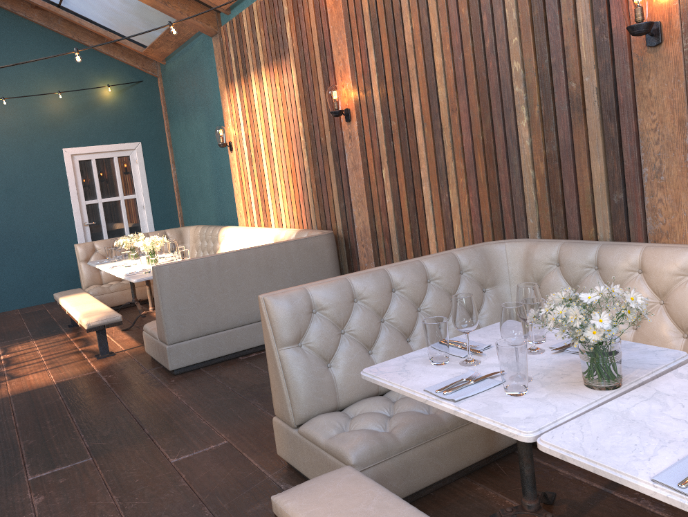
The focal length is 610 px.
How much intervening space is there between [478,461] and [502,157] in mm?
1868

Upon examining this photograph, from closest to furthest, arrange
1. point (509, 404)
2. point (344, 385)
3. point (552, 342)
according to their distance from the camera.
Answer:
point (509, 404) < point (552, 342) < point (344, 385)

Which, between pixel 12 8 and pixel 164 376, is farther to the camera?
pixel 12 8

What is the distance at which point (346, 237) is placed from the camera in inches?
218

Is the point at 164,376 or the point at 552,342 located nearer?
the point at 552,342

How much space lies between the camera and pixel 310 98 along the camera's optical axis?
562 centimetres

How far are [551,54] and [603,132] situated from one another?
0.53 m

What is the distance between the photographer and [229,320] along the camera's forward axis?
16.1 feet

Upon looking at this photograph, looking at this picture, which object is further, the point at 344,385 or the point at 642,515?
the point at 344,385

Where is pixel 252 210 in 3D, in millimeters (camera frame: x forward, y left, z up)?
(7280, 1088, 571)

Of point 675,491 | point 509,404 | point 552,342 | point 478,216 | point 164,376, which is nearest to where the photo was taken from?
point 675,491

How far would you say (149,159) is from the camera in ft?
31.6

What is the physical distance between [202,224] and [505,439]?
7028mm

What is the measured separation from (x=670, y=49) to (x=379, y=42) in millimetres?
2293

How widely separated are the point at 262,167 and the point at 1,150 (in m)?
4.33

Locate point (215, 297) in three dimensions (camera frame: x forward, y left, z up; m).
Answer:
(4.85, 1.01, -0.31)

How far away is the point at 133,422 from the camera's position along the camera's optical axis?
3906 mm

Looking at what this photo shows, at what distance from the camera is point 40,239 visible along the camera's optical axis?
29.2 feet

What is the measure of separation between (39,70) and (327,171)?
5.63 m

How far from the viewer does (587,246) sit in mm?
3175

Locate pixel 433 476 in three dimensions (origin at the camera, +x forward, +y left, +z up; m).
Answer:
(2.61, -0.37, -0.90)

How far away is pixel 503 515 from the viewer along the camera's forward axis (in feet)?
7.20

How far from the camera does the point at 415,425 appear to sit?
261 cm
